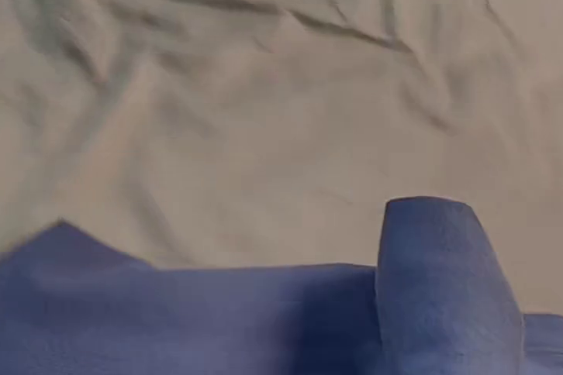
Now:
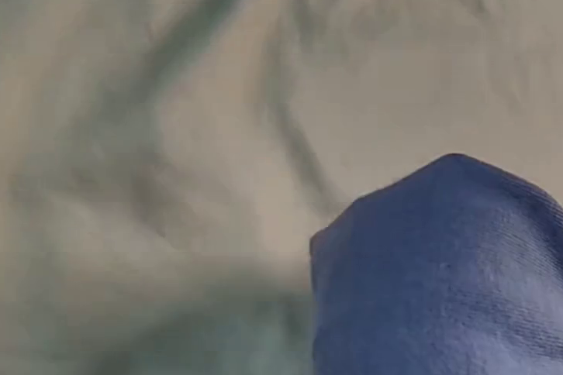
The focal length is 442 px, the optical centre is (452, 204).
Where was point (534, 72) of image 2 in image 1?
[480, 87]
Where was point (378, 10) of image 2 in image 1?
[252, 84]
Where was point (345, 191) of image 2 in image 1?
[198, 249]
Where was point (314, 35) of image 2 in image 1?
[179, 125]
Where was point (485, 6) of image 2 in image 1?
[402, 40]
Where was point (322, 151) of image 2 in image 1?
[179, 219]
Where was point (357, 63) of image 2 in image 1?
[223, 136]
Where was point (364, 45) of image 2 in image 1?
[232, 119]
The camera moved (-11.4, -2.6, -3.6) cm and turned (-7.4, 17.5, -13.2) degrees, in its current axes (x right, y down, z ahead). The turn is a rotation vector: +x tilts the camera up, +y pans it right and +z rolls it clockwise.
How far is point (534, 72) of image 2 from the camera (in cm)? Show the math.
In image 1: (480, 87)
Lens distortion: small
With the camera's turn undone = (480, 87) rotated by (7.4, -17.5, 13.2) degrees = (377, 15)
Parallax in x = 377 - 534 = -157 px
Pixels from centre = 377 - 452 = -75 px
Depth = (focal length * move right - pixels from centre * move ahead) / parallax = (442 * (-11.4) - (-75) * (-3.6)) / (-157) = (-5038.8 - 270) / (-157) = -5308.8 / (-157) = 33.8 cm
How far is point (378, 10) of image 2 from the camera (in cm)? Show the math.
In image 1: (252, 84)
Lens distortion: too large to triangulate
Estimated depth: about 20.8 cm
